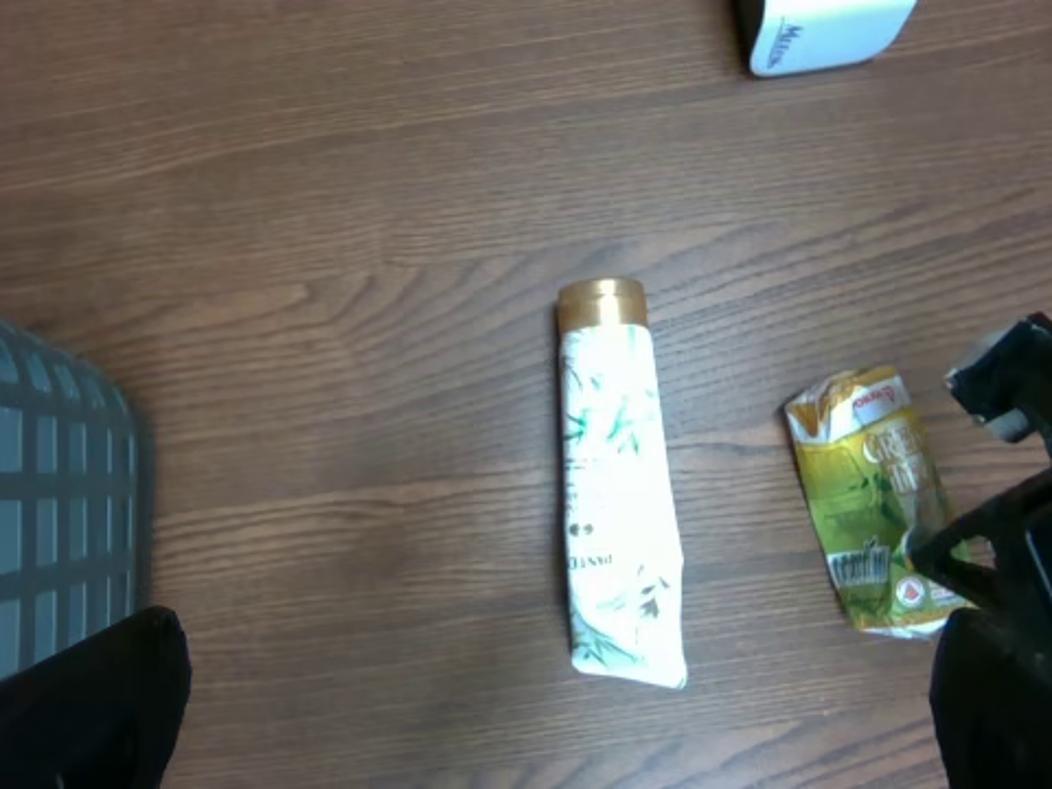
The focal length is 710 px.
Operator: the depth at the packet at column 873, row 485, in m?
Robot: Roughly 0.365 m from the viewpoint.
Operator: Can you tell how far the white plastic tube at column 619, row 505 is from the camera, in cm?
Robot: The white plastic tube at column 619, row 505 sits about 35.6 cm away.
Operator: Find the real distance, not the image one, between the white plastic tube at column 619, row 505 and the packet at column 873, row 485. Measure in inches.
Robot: They're about 5.2 in apart.
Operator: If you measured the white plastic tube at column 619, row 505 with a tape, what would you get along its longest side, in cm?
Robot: Probably 20.2 cm.
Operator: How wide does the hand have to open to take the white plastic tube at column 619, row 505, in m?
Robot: That'd be about 0.053 m.
